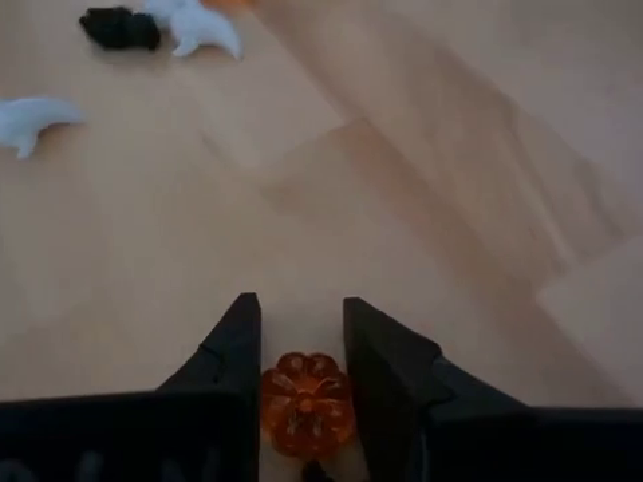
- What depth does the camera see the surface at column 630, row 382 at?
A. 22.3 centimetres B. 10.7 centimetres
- B
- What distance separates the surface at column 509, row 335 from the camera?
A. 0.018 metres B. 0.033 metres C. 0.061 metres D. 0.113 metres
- D
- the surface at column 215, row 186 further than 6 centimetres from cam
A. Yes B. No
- A
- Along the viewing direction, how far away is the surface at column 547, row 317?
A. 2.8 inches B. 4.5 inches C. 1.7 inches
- B
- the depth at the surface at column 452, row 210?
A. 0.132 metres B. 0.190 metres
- A
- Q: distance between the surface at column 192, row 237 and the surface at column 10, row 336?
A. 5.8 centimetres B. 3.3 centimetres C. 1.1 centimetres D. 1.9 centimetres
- A
